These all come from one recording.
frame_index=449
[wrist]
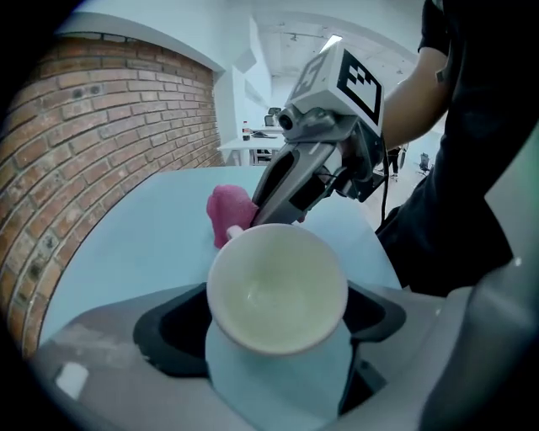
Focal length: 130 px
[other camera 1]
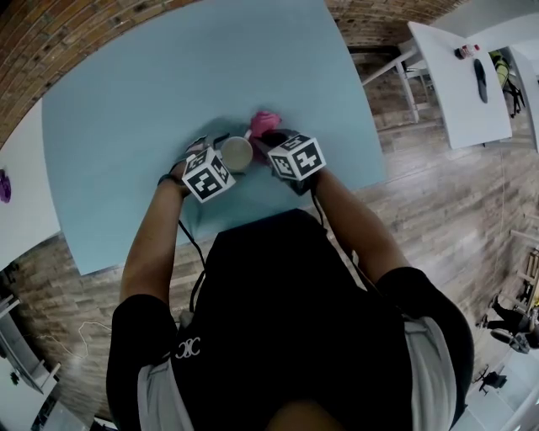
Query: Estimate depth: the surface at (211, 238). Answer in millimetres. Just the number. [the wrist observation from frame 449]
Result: 204
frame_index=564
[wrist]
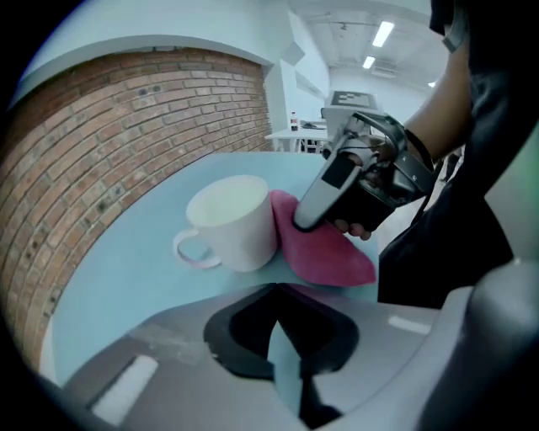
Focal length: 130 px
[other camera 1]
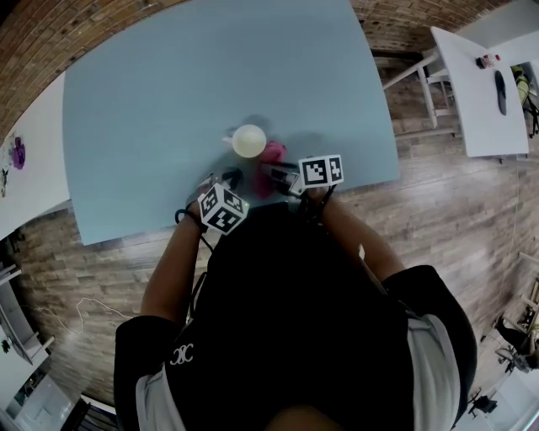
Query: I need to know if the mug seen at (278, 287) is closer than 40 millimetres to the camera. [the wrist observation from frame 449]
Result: No
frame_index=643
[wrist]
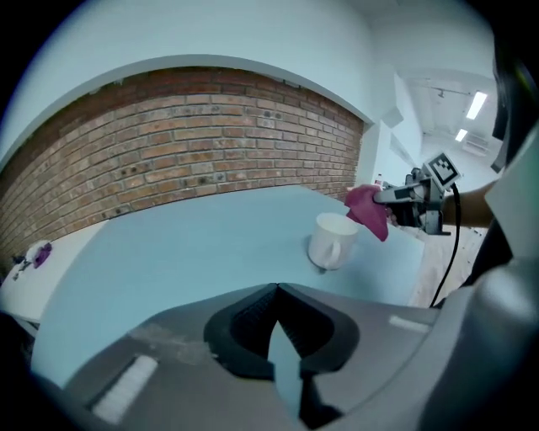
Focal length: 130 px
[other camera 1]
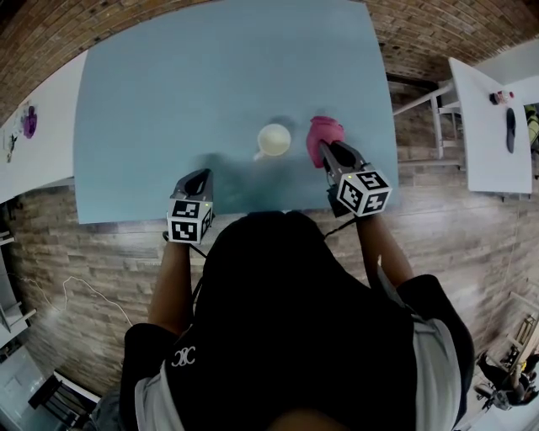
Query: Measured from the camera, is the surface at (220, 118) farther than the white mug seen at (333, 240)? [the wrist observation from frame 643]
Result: Yes
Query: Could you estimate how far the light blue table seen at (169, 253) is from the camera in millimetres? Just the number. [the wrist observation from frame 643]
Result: 259
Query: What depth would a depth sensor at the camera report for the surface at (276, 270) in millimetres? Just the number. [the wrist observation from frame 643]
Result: 241
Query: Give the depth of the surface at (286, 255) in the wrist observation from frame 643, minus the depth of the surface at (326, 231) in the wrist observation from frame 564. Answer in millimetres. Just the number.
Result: 158
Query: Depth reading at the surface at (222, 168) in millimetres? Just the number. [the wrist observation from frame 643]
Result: 612
